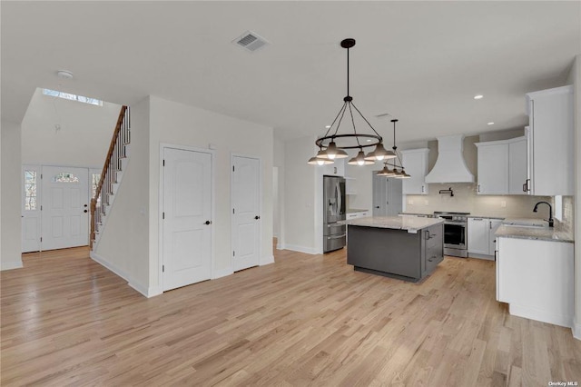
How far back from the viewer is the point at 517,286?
10.5ft

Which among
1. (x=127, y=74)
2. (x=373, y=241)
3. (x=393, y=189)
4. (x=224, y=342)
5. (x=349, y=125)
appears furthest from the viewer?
(x=393, y=189)

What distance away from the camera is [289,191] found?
6887mm

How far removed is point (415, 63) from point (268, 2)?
1.75 m

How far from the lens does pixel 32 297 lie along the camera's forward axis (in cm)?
376

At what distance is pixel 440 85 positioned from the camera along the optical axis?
11.5 feet

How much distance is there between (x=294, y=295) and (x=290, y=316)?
663 mm

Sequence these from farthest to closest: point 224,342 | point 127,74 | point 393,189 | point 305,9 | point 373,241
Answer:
point 393,189
point 373,241
point 127,74
point 224,342
point 305,9

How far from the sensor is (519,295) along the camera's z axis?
3193mm

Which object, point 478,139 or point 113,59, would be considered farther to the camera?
point 478,139

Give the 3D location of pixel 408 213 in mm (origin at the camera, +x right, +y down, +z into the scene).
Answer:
(3030, 499, 7105)

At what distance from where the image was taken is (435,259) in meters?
4.87

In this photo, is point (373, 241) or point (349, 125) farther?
point (349, 125)

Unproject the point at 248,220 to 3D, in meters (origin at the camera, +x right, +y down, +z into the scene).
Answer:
(-0.80, 0.51, 5.25)

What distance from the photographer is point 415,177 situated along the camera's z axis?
6906mm

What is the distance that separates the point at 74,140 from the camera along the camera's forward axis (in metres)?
7.02

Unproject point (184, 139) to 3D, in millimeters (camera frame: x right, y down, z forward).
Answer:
(-1616, -825, 4246)

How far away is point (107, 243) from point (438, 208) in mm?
7291

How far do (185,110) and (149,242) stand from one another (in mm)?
2015

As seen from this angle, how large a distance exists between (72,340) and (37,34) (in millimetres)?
2774

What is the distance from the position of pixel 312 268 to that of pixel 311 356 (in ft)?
9.27

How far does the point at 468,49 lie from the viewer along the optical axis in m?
2.64

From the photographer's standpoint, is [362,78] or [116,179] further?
[116,179]
